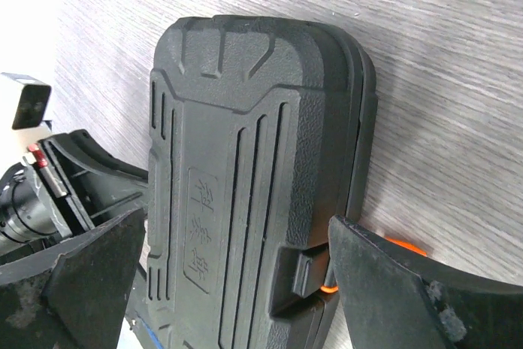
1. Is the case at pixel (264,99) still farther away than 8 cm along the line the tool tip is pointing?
no
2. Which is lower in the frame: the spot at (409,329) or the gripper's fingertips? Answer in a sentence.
The spot at (409,329) is lower in the frame.
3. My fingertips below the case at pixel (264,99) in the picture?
Yes.
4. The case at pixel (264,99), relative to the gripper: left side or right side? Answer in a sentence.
To bring the tool in line with the case at pixel (264,99), nudge it right.
